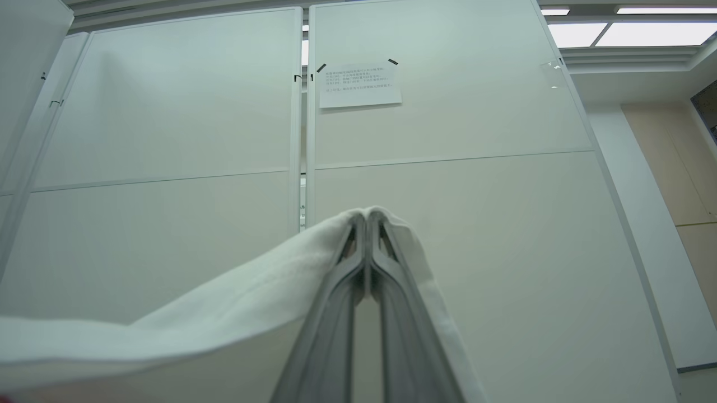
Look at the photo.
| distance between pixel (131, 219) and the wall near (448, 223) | 100.1 centimetres |
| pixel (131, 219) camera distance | 85.8 centimetres |
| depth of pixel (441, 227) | 86.4 centimetres |
